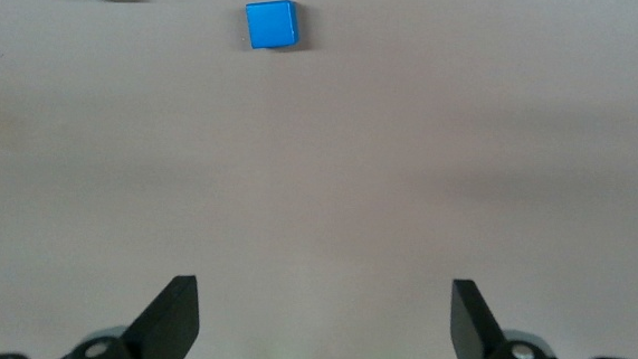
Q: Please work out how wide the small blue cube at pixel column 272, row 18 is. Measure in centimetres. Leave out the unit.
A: 5.3
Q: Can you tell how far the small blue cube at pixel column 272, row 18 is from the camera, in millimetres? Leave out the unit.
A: 482
